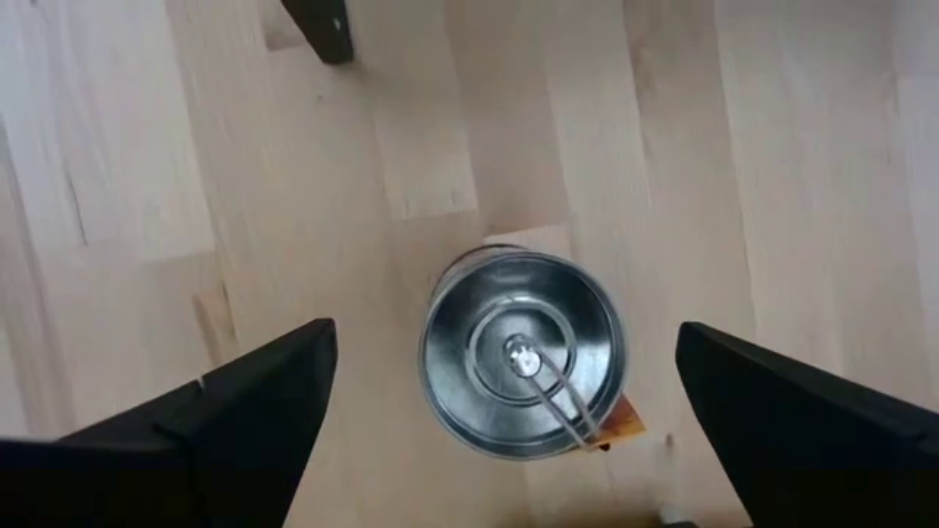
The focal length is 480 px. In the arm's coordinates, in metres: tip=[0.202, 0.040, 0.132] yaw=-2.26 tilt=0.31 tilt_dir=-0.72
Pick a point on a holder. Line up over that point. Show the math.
Holder: at (521, 360)
Spot straight below the gripper: (497, 308)
Offset right in the image ≈ 0.008 m
Offset up in the image ≈ -0.016 m
Image right, in the arm's axes = (cos(yaw), sin(yaw)) = (cos(-2.26), sin(-2.26)) = (-0.636, -0.772)
Image up, in the arm's axes = (-sin(yaw), cos(yaw)) = (0.772, -0.636)
Move = offset right × image right + offset up × image up = 0.008 × (-0.636, -0.772) + (-0.016) × (0.772, -0.636) = (-0.017, 0.004) m
Goal = tip + move = (0.202, 0.040) + (-0.017, 0.004) = (0.185, 0.044) m
Distance to move = √((-0.017)² + 0.004²) = 0.017 m
Lined up before moving (within 0.02 m)? 0.017 < 0.02, so yes
